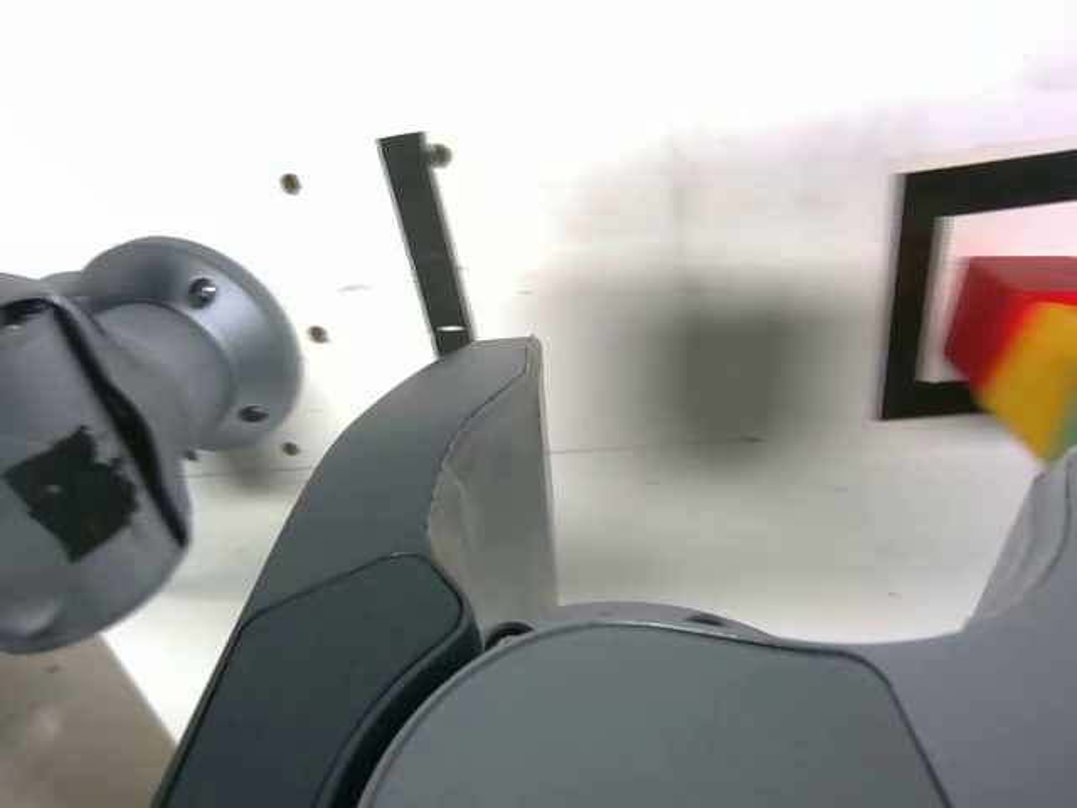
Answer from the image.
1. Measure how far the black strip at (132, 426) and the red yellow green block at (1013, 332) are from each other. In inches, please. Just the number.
12.2
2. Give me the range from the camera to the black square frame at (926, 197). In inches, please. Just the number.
9.5
